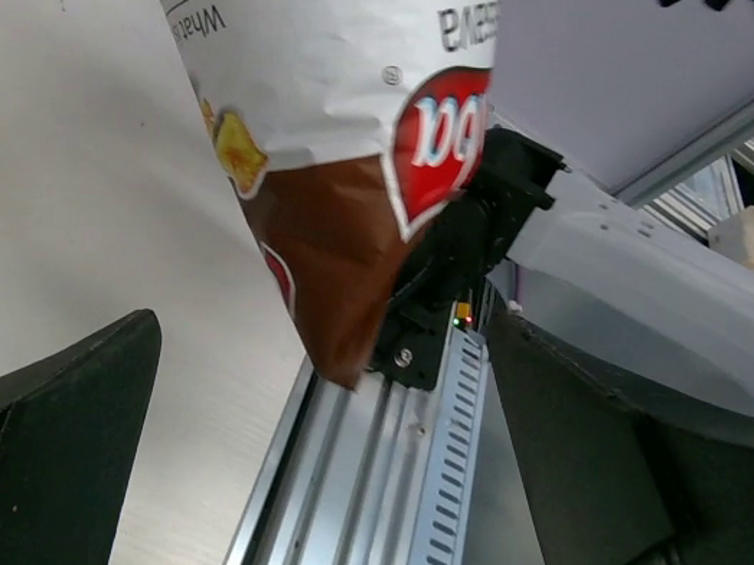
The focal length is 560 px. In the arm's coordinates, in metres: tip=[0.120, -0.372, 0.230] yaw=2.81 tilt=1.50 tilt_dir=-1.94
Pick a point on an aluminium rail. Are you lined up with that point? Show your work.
Aluminium rail: at (405, 482)
Spot straight below the gripper: (149, 497)
Offset right in the picture ≈ 0.167 m
Offset up in the picture ≈ 0.028 m
Picture right, in the arm's axes = (cos(yaw), sin(yaw)) = (cos(2.81), sin(2.81)) = (-0.946, 0.326)
Picture up, in the arm's axes = (-sin(yaw), cos(yaw)) = (-0.326, -0.946)
Move = offset right * picture right + offset up * picture up = 0.167 * (-0.946, 0.326) + 0.028 * (-0.326, -0.946) = (-0.167, 0.028) m
Target = tip + move = (0.120, -0.372) + (-0.167, 0.028) = (-0.047, -0.344) m
Distance to move = sqrt((-0.167)^2 + 0.028^2) = 0.169 m
Lined up (within 0.02 m)? 0.169 >= 0.02, so no
